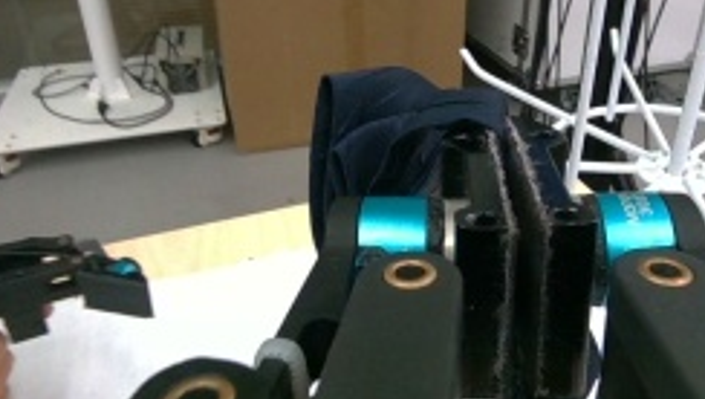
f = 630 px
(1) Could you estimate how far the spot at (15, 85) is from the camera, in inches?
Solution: About 87.5 in
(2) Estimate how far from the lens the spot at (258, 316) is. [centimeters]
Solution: About 46.0 cm
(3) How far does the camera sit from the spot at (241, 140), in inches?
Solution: About 78.7 in
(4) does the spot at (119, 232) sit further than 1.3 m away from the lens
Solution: Yep
